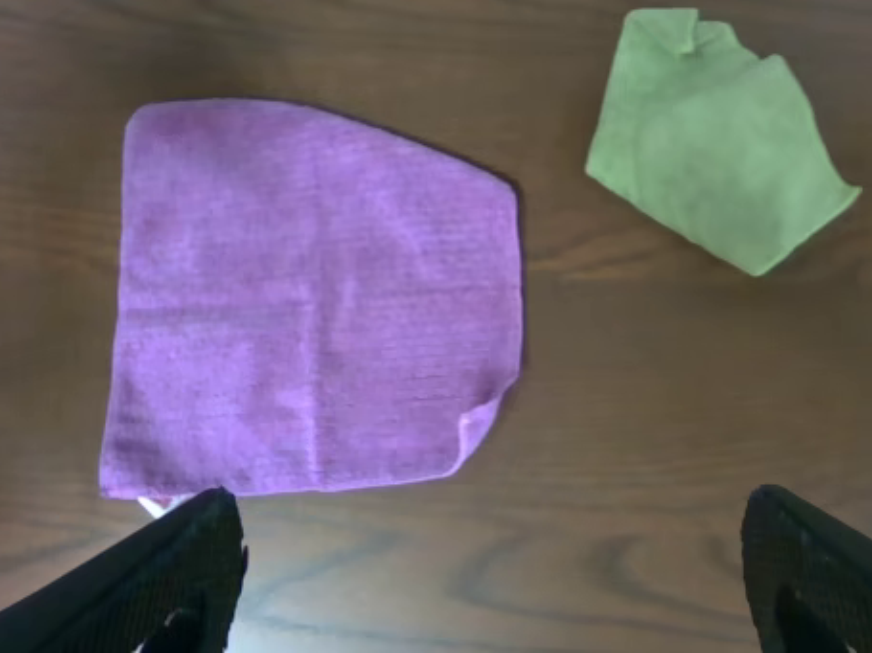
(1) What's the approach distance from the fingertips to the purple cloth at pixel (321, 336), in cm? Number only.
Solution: 32.2
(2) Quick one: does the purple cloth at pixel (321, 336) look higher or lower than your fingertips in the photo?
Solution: Higher.
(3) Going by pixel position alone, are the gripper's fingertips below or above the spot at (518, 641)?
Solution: Above.
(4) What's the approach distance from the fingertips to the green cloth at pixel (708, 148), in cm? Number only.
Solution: 39.1
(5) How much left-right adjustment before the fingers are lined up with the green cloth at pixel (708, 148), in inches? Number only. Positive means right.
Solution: 6.4
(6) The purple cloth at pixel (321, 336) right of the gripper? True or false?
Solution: False.
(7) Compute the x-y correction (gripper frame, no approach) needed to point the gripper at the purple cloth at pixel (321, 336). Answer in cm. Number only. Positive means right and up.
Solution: [-11.8, -13.3]
